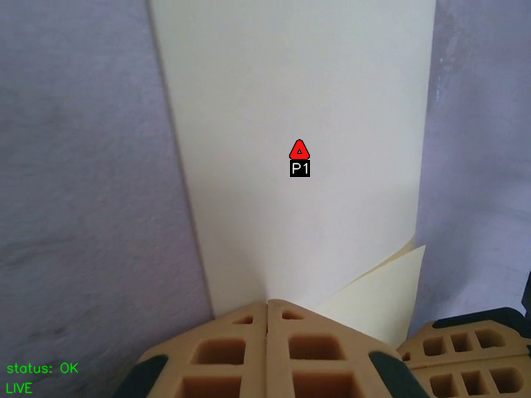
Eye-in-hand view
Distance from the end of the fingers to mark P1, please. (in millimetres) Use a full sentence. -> From the fingertips, the distance to mark P1 comes to 48 millimeters.
